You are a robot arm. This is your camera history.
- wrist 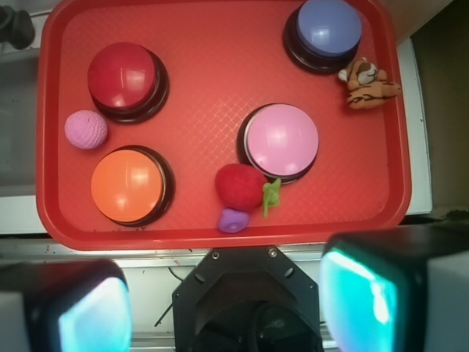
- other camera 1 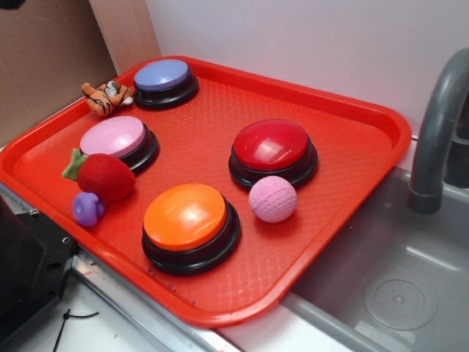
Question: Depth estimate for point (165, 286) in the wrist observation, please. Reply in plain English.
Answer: Depth: 27.1 cm.

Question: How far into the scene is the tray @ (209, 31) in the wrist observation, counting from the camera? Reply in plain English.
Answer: It's roughly 29.3 cm from the lens.

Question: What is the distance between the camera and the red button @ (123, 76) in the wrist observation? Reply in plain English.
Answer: 24.6 cm.

